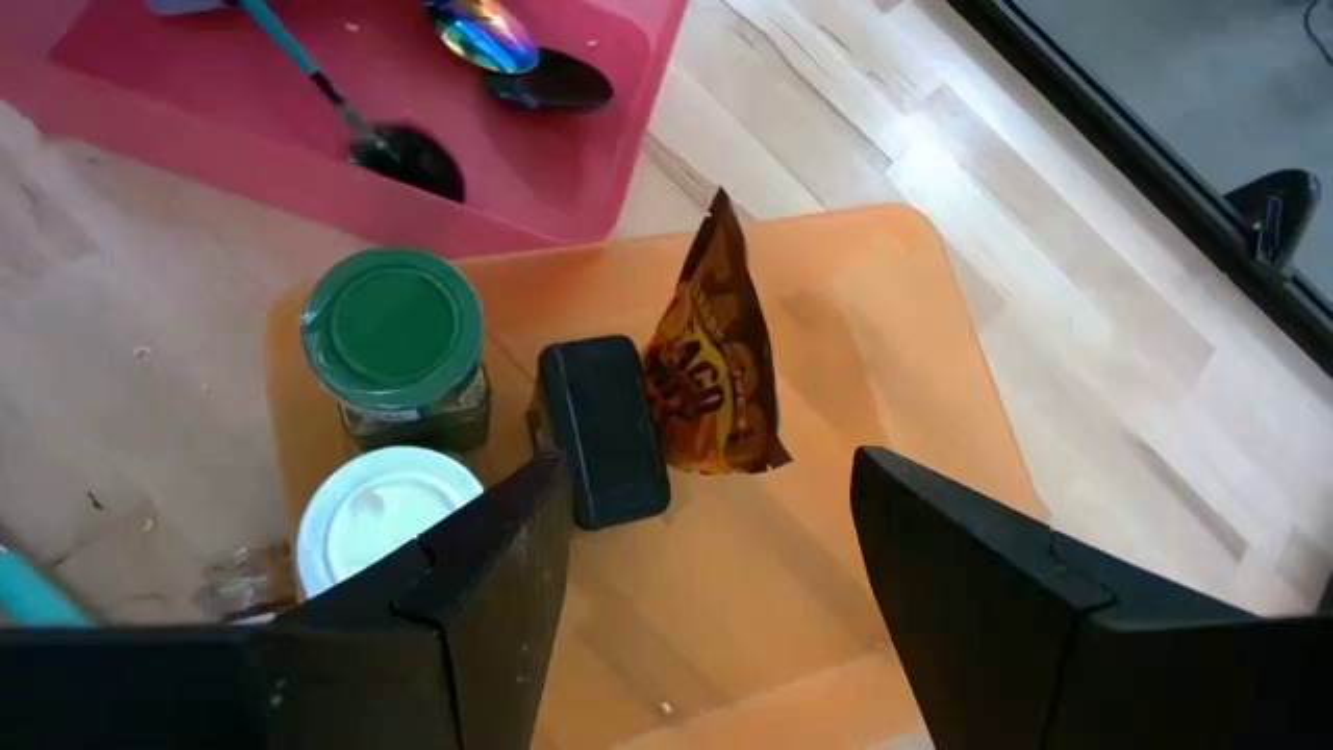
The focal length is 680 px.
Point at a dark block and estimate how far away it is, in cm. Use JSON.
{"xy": [605, 430], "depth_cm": 20.5}
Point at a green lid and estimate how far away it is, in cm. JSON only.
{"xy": [394, 334], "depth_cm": 17.4}
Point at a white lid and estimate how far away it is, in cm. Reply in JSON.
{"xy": [380, 532], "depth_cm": 15.9}
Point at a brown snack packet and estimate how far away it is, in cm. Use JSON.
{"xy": [709, 365], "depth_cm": 21.7}
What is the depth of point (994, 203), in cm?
38.8
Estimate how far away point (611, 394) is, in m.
0.209
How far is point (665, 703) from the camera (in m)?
0.266
